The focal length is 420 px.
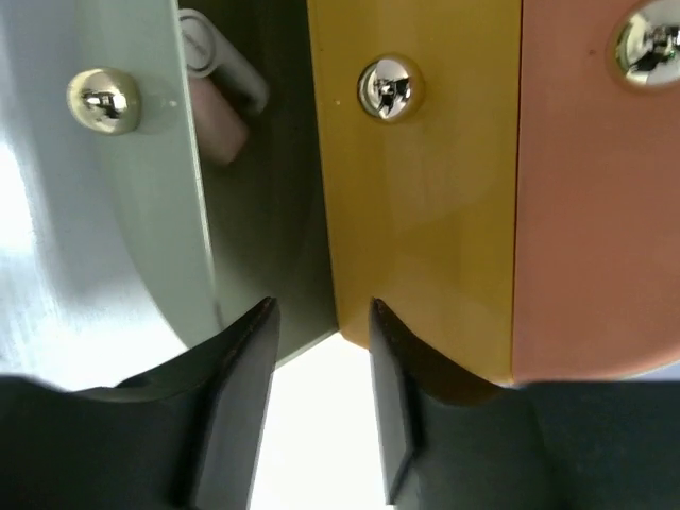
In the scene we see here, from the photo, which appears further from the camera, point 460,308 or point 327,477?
point 327,477

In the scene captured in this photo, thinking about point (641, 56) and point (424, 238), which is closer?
point (641, 56)

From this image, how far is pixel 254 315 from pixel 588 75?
0.370 feet

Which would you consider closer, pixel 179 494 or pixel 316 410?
pixel 179 494

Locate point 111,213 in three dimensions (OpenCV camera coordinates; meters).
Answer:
(-0.112, -0.024, 0.203)

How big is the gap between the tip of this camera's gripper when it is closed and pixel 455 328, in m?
0.050

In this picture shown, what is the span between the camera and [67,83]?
0.598 feet

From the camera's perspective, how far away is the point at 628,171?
11.0 cm

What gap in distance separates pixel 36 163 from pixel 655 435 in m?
0.219

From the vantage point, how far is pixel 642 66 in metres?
0.098

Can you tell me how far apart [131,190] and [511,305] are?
147 millimetres

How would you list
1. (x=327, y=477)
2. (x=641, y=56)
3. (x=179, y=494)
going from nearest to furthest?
(x=179, y=494), (x=641, y=56), (x=327, y=477)

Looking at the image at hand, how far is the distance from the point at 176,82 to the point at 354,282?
0.324 feet

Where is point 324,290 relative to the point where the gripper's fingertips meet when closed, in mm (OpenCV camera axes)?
(-1, -3, 47)

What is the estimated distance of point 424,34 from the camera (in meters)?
0.129

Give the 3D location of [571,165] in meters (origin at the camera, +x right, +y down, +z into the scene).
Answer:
(0.065, -0.027, 0.117)

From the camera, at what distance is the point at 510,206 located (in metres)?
0.130

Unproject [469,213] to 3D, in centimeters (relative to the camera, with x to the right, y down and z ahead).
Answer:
(4.3, -1.6, 13.8)

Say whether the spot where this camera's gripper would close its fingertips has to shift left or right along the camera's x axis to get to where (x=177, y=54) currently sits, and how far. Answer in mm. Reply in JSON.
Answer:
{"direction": "left", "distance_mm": 40}

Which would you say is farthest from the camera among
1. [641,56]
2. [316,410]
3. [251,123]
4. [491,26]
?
[316,410]

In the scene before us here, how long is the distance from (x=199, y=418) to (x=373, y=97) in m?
0.112

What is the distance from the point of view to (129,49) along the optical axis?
5.32 inches

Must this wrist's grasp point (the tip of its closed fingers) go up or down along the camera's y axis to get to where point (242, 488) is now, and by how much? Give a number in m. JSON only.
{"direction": "down", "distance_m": 0.036}

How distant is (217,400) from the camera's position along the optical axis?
0.246ft

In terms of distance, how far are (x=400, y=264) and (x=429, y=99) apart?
0.196ft

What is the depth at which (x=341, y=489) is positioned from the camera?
1.289 ft

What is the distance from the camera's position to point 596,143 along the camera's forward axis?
0.112 metres
